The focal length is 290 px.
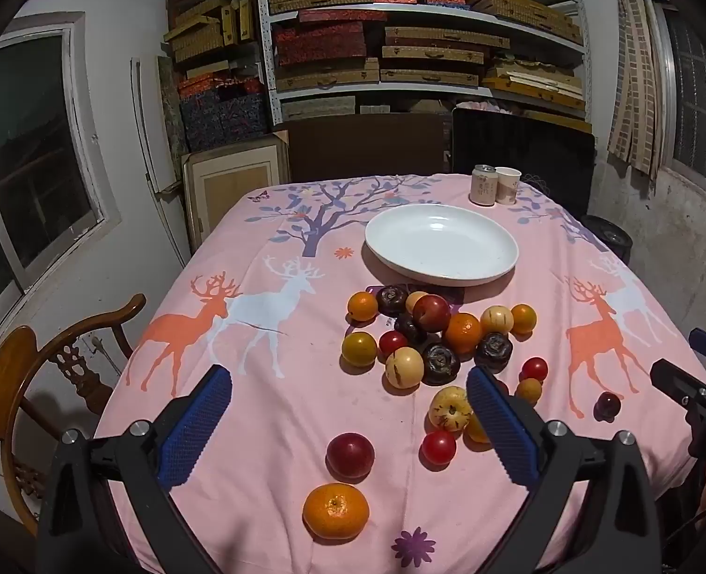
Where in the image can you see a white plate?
[441,244]

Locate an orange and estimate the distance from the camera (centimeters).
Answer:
(335, 511), 15.1 centimeters

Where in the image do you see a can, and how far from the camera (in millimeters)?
(484, 186), 597 millimeters

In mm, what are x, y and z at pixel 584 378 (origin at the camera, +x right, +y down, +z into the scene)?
(274, 107, 245)

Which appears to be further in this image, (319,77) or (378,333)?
(319,77)

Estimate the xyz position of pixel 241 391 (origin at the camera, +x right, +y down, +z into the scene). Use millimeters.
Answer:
(-119, 112, 277)

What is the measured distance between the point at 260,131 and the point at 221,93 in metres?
0.39

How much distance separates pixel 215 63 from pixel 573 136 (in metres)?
2.15

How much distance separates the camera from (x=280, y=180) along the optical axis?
140.7 centimetres

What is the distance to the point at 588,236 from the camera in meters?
0.48

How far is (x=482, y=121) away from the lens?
118.5 centimetres

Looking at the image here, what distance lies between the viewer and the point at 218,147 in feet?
4.45

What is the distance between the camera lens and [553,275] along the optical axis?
0.39 metres

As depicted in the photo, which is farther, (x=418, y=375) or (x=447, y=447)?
(x=418, y=375)

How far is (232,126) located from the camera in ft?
4.51

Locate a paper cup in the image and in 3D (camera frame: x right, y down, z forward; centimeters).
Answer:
(507, 186), at (37.7, -24.5, 59.9)

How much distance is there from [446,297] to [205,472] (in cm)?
35.7

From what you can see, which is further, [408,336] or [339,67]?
[339,67]

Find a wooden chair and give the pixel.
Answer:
(8, 384)

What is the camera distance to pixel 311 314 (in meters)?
0.37

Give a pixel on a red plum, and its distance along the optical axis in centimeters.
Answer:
(349, 455), 19.3 centimeters

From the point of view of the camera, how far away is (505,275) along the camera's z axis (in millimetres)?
403

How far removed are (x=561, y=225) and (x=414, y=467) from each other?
581 mm
